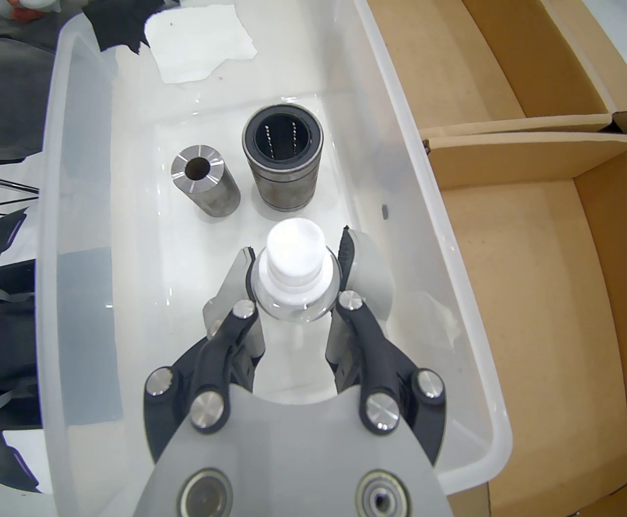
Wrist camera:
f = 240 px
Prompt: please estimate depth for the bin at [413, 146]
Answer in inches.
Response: ~4.6 inches

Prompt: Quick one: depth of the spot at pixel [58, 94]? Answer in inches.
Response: ~4.7 inches

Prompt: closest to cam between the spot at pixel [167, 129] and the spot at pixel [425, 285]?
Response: The spot at pixel [425, 285]

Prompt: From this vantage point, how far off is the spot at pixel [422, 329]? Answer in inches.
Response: ~5.4 inches

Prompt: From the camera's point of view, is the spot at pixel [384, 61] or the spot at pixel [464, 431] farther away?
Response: The spot at pixel [384, 61]

